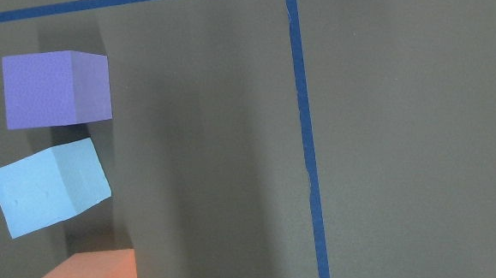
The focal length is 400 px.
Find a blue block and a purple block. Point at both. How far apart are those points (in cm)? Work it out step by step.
Blue block: at (54, 184), depth: about 32.5 cm
Purple block: at (57, 87), depth: about 32.2 cm
Offset in the image plane: about 8.0 cm
Depth offset = 32.5 - 32.2 = 0.3 cm
Straight-line distance = sqrt(offset in the image plane^2 + depth offset^2) = sqrt(8.0^2 + 0.3^2) = 8.0 cm
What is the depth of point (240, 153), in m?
0.371
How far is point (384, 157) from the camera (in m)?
0.362
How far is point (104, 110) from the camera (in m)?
0.368
